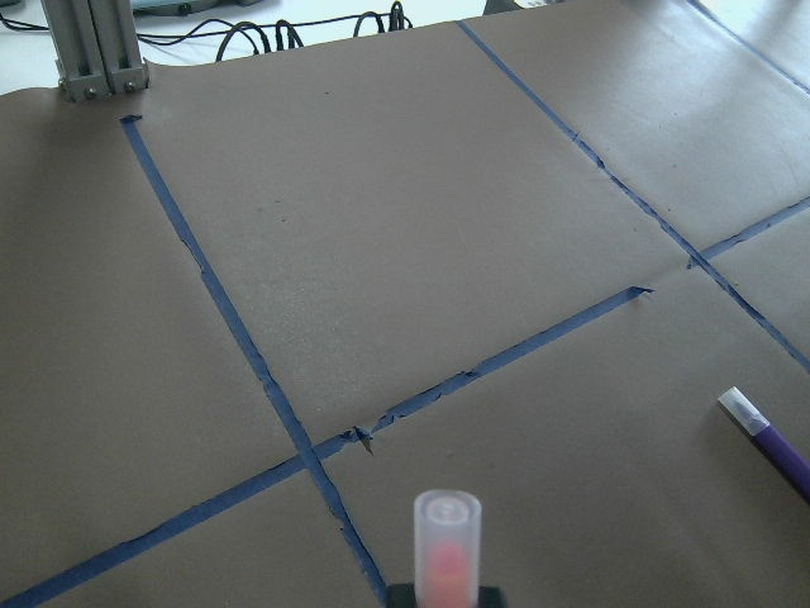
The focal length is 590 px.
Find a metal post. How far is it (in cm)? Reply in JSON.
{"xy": [96, 50], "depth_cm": 47.8}
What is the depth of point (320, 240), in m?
0.47
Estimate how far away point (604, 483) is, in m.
0.39
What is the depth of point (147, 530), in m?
0.33
